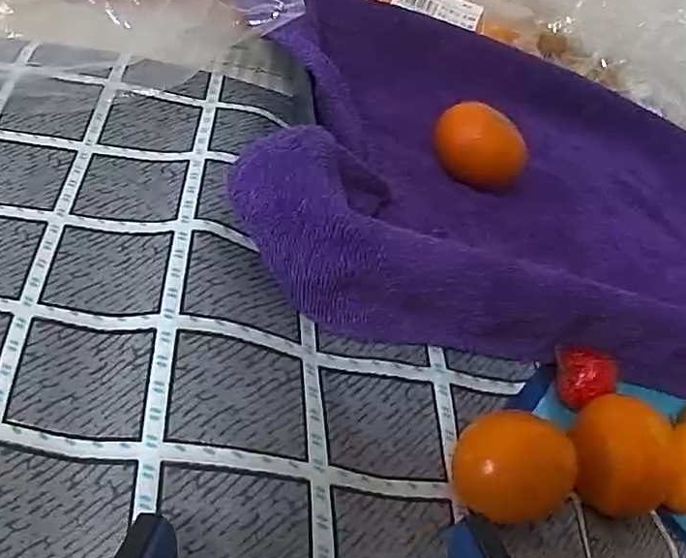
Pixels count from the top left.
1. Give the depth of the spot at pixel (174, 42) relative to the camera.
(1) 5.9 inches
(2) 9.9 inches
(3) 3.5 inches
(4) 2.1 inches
2
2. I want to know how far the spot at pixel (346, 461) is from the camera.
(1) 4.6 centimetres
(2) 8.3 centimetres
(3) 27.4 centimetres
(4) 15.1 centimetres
4
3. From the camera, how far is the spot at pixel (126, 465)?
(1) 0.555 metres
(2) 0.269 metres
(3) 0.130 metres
3
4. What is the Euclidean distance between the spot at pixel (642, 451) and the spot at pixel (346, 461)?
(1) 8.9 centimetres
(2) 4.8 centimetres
1
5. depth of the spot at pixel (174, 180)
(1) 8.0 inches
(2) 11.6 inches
1
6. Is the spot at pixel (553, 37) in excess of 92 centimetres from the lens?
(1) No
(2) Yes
1
